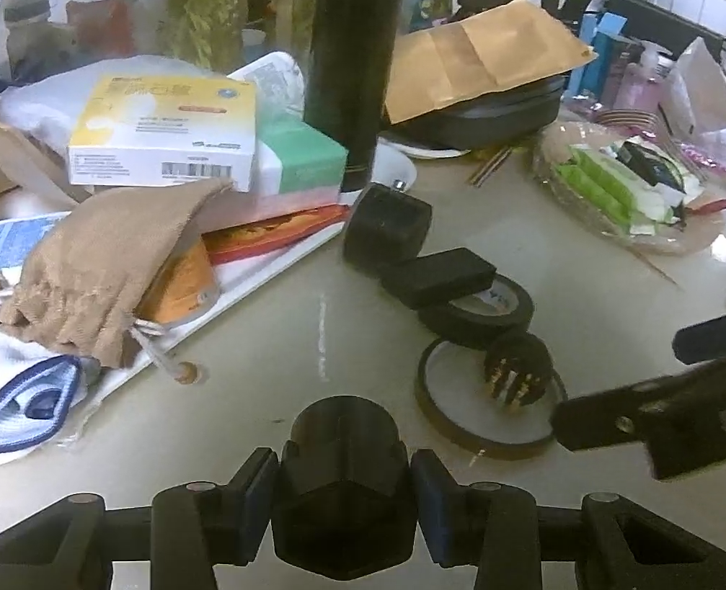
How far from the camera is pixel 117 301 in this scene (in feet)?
0.747

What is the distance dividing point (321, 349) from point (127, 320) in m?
0.117

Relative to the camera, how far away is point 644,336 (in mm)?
360

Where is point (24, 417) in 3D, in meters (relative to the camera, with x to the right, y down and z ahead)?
(-0.148, 0.051, 0.196)

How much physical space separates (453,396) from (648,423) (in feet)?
0.552

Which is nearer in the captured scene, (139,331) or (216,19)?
(139,331)

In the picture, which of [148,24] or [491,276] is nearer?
[491,276]

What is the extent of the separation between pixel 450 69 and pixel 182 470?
1.280ft

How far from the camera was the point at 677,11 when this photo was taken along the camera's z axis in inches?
27.06

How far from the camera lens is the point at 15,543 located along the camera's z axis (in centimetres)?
6.8

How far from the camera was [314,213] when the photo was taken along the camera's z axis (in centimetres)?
38.7

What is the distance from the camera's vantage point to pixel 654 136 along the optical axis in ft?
1.883

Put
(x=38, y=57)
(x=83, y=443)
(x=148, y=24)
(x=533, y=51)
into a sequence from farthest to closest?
(x=148, y=24) → (x=38, y=57) → (x=533, y=51) → (x=83, y=443)

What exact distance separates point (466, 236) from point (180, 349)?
238mm

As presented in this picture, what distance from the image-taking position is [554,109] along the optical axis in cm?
54.9

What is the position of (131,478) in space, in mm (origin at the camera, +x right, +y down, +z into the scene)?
(-111, 86, 228)

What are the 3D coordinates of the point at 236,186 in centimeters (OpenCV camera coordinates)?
(-7.4, -6.4, 30.4)

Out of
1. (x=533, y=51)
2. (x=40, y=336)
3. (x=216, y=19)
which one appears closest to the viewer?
(x=40, y=336)

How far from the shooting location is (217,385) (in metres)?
0.279

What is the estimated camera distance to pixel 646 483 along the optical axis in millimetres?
264

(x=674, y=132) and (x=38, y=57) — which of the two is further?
(x=674, y=132)

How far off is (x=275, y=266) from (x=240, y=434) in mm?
111

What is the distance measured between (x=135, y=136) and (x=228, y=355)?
138mm
